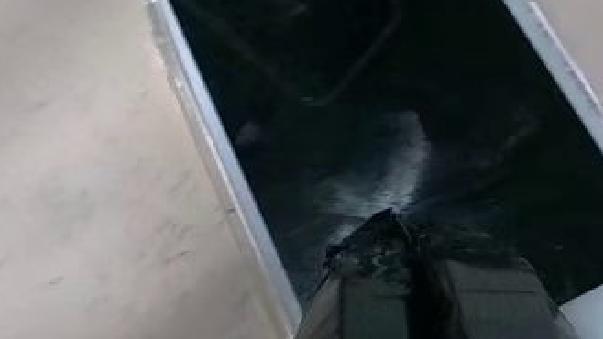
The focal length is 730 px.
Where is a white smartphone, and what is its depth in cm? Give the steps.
Pixel: (393, 76)
Edge pixels: (258, 256), (563, 53)
Apparent size = sqrt((563 - 258)**2 + (256 - 53)**2) = 366 px
True size ~ 5.7 cm
Distance = focal length * true size / apparent size = 730 * 5.7 / 366 = 11.4 cm
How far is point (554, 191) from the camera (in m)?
0.106
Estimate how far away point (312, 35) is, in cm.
12.0
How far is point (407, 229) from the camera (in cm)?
10.1
